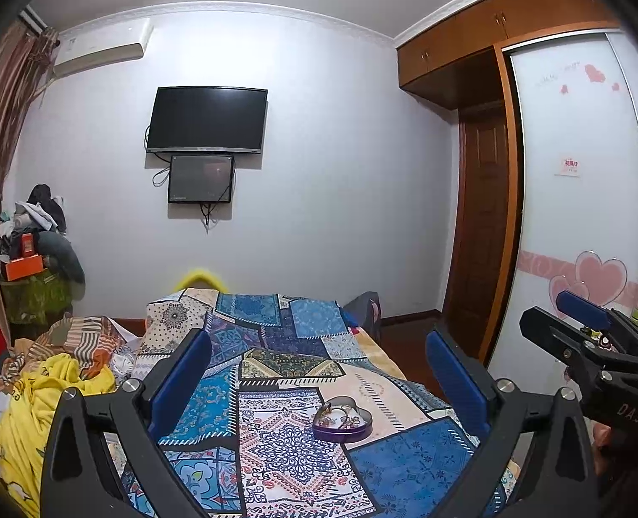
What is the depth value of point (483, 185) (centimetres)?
Depth: 177.5 centimetres.
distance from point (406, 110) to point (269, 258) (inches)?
Approximately 63.8 inches.
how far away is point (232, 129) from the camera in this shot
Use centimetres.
Estimated at 135.6 centimetres.
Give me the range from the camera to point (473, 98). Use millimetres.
About 1575 millimetres.
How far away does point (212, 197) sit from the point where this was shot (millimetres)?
Estimated at 1408 millimetres.
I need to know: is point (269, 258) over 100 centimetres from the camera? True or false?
True.
